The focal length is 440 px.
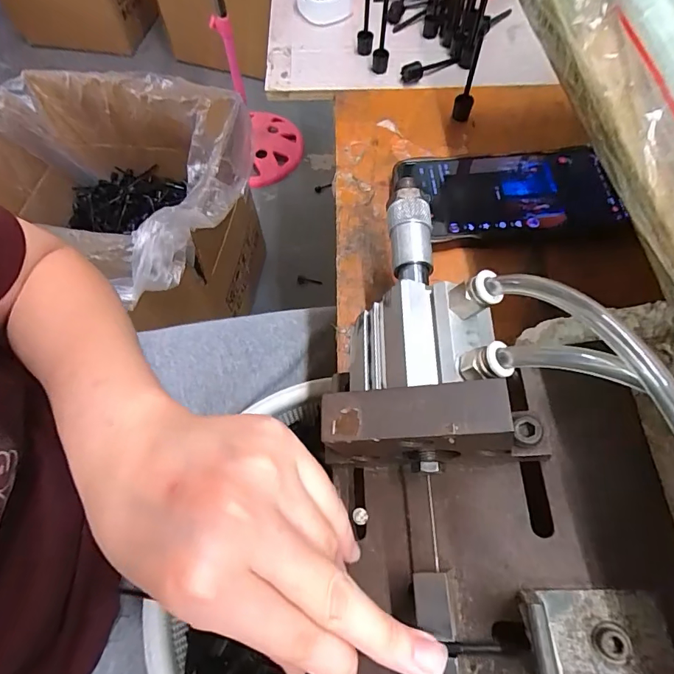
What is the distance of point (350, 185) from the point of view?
13.48 inches

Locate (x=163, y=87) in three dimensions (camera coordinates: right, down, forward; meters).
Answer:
(-0.315, -0.454, 0.783)

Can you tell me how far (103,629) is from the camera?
13.01 inches

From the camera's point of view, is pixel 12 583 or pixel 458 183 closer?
pixel 12 583

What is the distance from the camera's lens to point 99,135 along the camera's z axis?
92.9cm

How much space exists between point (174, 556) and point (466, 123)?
1.219 ft

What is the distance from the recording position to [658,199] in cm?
16.2

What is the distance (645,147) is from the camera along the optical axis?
170 millimetres

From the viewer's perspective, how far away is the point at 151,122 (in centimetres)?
89.1

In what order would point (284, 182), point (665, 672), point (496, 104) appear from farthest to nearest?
1. point (284, 182)
2. point (496, 104)
3. point (665, 672)

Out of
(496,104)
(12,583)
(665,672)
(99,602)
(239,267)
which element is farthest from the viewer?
(239,267)

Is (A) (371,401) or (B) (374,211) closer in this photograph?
(A) (371,401)

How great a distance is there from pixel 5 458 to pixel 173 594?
0.164 metres

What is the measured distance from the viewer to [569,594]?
0.590 ft

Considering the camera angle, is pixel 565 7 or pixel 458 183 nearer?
pixel 565 7

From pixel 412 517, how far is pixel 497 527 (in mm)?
39

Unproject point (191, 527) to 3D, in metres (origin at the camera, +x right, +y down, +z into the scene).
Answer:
(-0.044, 0.058, 0.133)

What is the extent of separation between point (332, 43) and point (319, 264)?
0.741 meters

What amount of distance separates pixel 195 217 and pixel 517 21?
0.444 metres

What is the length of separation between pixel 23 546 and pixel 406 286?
285 millimetres

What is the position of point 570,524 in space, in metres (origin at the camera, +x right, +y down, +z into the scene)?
(0.102, 0.082, 0.194)

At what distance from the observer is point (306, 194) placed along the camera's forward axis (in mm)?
1251

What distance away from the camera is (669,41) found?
0.584 ft
